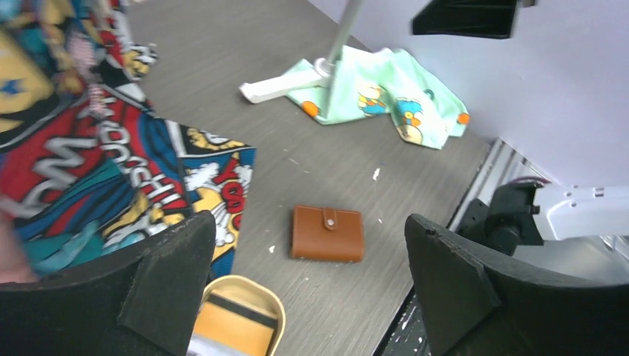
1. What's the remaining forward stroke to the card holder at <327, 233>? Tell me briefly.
Approx. 15.1 centimeters.
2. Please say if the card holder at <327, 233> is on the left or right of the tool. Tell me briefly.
I'm going with right.
